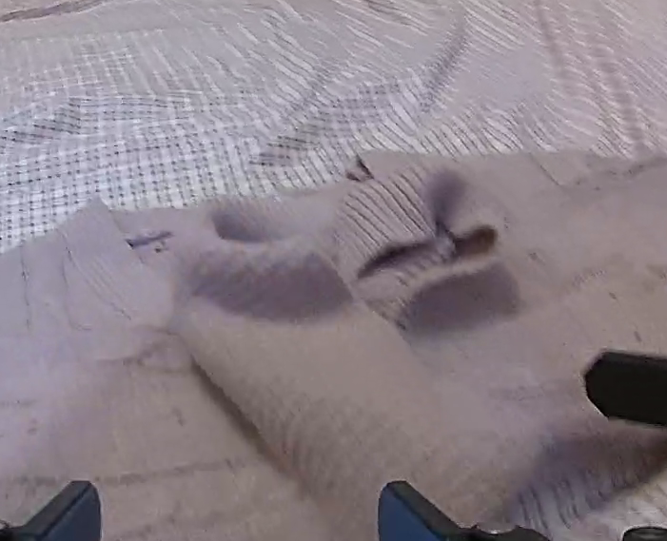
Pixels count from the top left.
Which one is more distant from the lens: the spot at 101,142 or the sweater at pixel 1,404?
The spot at 101,142.
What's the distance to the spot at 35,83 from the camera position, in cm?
~55.4 cm.
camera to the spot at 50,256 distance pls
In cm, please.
~33.5 cm.
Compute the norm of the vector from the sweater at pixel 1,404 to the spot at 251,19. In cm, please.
~54.8 cm.
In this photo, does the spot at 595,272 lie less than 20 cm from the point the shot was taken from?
No.
